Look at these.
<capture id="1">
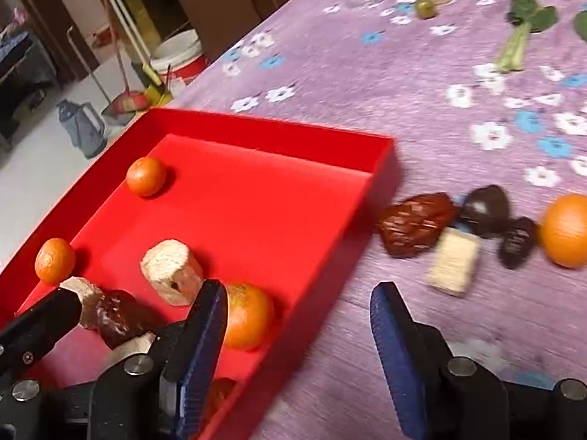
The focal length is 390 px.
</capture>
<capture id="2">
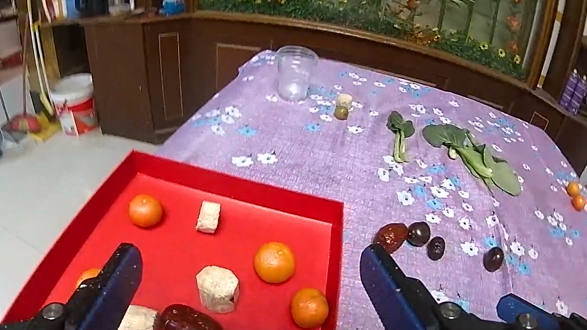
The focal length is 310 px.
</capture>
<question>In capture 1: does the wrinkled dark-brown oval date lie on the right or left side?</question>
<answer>right</answer>
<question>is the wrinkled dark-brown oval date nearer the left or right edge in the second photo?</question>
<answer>left</answer>
